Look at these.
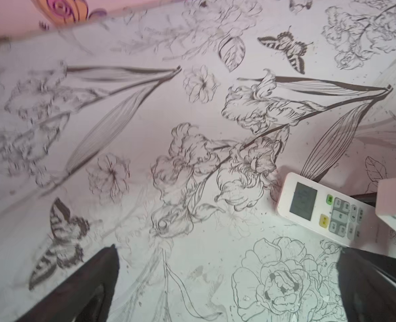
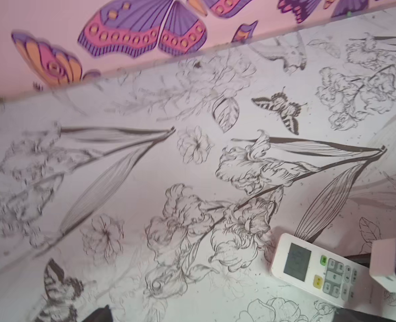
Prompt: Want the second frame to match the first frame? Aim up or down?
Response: down

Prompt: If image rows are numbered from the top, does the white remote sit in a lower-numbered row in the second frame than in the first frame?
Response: no

